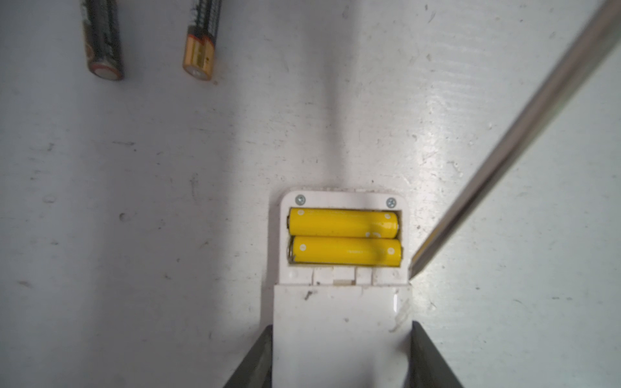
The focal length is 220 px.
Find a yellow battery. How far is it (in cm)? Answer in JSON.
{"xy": [378, 252], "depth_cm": 8.0}
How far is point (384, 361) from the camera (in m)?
0.08
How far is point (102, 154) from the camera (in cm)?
9.3
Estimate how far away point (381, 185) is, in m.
0.10
